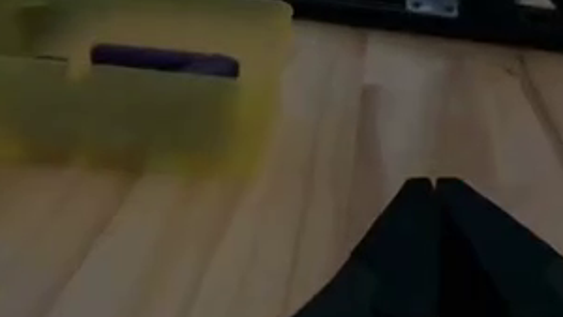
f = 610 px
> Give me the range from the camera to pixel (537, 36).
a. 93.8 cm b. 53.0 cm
b
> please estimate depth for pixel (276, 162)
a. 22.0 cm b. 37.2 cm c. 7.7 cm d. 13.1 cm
b
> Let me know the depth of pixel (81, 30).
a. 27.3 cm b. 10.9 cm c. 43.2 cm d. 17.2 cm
c
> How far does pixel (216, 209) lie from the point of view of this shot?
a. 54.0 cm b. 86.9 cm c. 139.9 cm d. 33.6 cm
d
